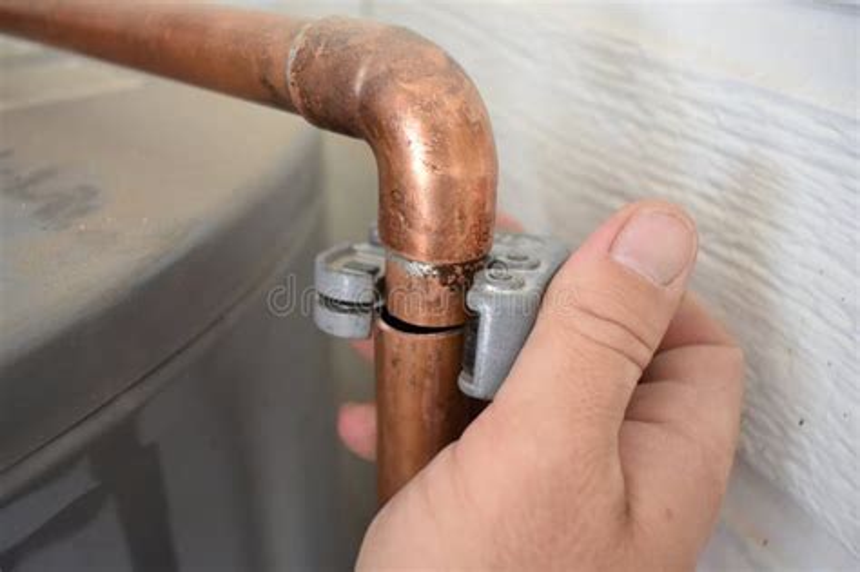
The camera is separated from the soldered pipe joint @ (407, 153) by 24.8 centimetres.
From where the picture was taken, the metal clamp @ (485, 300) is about 24.7 centimetres away.
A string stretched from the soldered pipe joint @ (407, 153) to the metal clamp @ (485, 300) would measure 3.1 centimetres.
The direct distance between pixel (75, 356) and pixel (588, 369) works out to 9.8 centimetres.
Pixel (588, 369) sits 24.7 centimetres from the camera.
